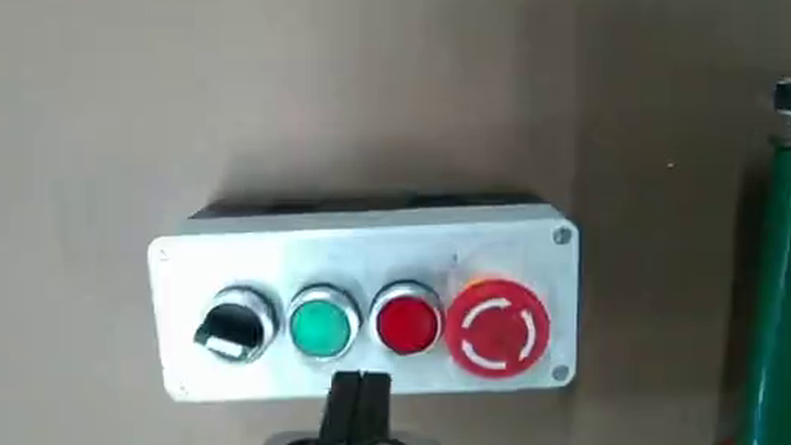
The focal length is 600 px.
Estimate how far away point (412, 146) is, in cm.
29.3
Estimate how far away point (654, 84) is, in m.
0.285
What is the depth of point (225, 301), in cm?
23.0
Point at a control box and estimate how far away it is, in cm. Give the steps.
Location: (446, 293)
Opposite edges: (153, 305), (577, 289)
Span in pixels = √((577 − 153)² + (305 − 289)²) = 424 px
Real span ≈ 16.9 cm
Depth = focal length × real span ÷ span in pixels = 600 × 16.9 ÷ 424 = 23.9 cm
